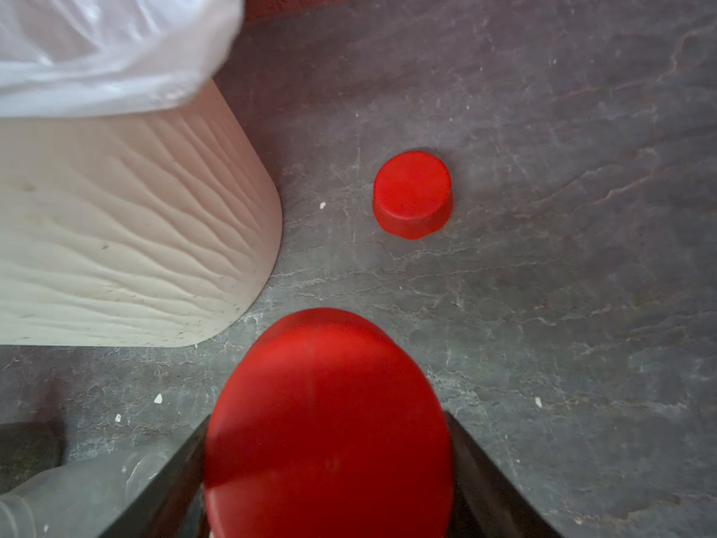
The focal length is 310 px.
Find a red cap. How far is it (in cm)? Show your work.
Pixel: (411, 183)
Edges: (373, 199), (451, 190)
Size in the image = √((451 − 373)² + (199 − 190)²) = 79 px
Physical size ≈ 6.3 cm
Distance from the camera = focal length × physical size ÷ size in the image = 310 × 6.3 ÷ 79 = 24.7 cm
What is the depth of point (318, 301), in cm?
28.3
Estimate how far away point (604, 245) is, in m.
0.232
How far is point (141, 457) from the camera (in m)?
0.285
